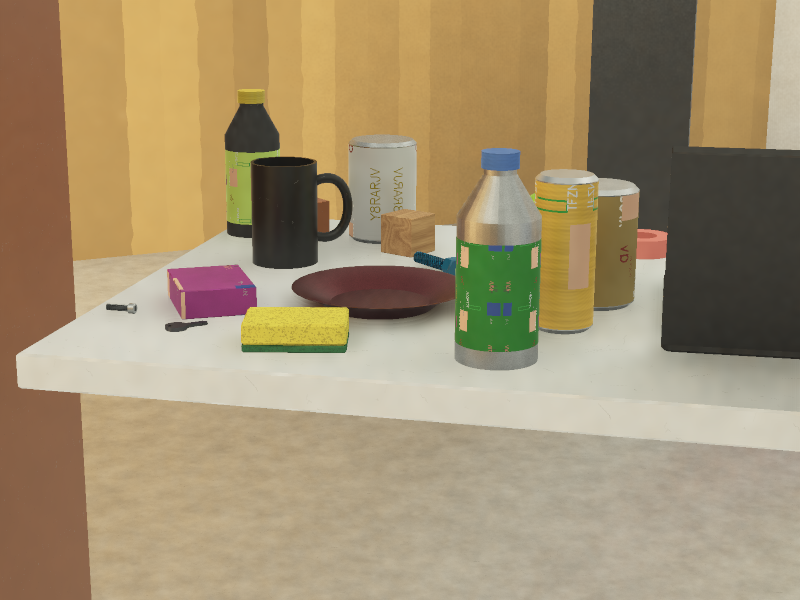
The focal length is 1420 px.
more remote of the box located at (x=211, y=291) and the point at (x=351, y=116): The point at (x=351, y=116).
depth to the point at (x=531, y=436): 3.2 metres.
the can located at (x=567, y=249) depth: 1.2 metres.
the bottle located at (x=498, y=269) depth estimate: 1.1 metres.
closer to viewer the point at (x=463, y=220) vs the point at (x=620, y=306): The point at (x=463, y=220).
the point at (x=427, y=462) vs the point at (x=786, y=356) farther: The point at (x=427, y=462).
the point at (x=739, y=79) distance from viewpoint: 5.9 metres.
